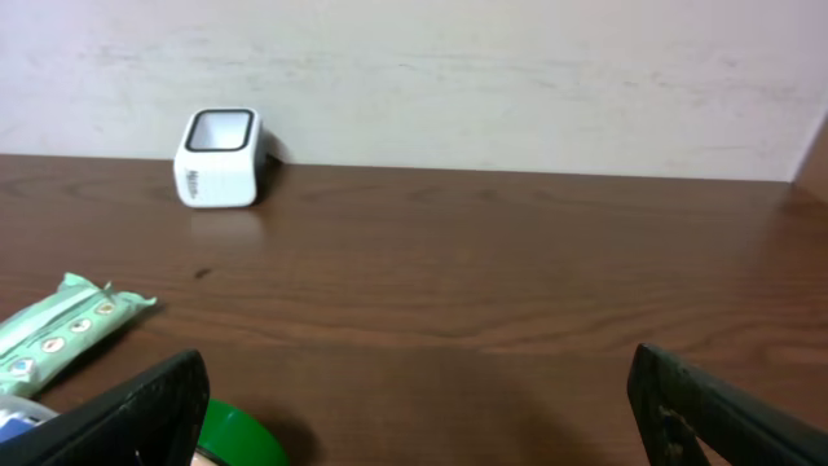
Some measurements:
- To have my jaws aim straight at the green-lidded jar, which way in my camera view: up or down?
- Down.
- gripper to the green-lidded jar: go left or go right?
- Left.
- What is the forward (approach-axis) distance from the jaw tips to the green-lidded jar, in centimetres?
- 6.0 cm.
